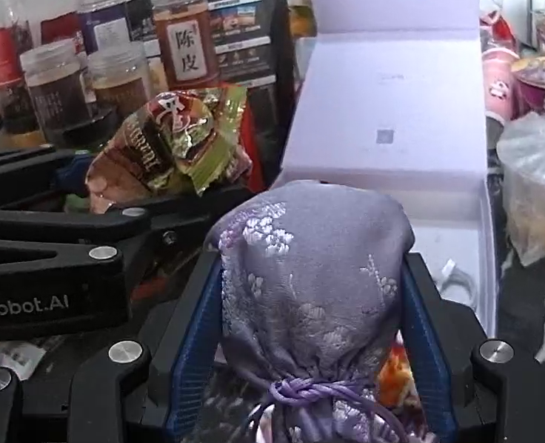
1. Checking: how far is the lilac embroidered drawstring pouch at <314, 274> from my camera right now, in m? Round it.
0.10 m.
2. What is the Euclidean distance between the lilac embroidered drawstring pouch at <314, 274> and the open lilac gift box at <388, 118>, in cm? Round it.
42 cm.
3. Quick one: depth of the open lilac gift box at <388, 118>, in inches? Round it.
19 in.
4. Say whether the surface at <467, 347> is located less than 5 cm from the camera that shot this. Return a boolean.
False
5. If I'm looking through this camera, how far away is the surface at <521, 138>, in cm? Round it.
40 cm.
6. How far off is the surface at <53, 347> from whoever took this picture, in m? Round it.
0.40 m.
